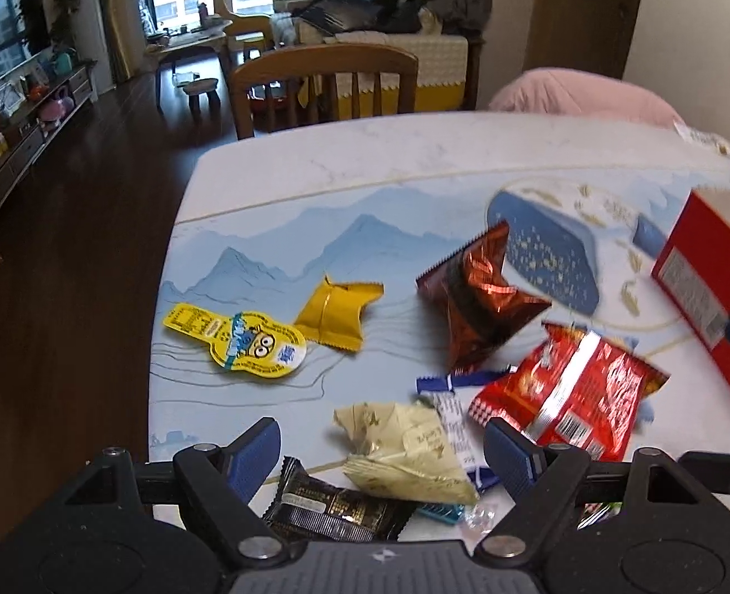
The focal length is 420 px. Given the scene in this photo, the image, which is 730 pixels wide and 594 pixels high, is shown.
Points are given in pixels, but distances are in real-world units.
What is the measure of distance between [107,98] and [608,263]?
453.4 centimetres

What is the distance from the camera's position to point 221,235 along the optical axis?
0.39 meters

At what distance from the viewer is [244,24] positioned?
3.45 meters

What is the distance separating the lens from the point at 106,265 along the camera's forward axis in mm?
1505

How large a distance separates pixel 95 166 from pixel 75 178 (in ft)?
0.53

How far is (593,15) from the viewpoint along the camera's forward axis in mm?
1817

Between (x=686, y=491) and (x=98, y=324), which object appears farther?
(x=98, y=324)

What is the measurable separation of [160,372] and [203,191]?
0.814 feet

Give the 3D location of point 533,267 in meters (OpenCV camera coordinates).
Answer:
(0.154, -0.028, 0.360)

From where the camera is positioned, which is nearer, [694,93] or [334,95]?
[694,93]

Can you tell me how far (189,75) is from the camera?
3164 millimetres

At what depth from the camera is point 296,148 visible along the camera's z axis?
20.30 inches

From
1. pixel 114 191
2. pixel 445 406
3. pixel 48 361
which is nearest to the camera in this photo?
pixel 445 406

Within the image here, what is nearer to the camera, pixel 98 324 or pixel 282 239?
pixel 282 239

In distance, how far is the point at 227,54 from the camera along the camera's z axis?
3363 mm

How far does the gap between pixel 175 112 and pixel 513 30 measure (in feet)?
7.73

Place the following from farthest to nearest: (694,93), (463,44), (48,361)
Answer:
(463,44), (48,361), (694,93)

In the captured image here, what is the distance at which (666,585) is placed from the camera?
1.47 inches

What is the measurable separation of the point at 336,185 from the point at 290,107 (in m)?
1.72

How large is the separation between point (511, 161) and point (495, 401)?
1.264 ft

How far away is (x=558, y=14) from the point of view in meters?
1.79

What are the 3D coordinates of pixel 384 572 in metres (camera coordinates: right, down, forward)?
(0.003, 0.040, 0.052)

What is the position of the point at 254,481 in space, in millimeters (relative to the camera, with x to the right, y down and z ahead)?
(-33, 53, 110)
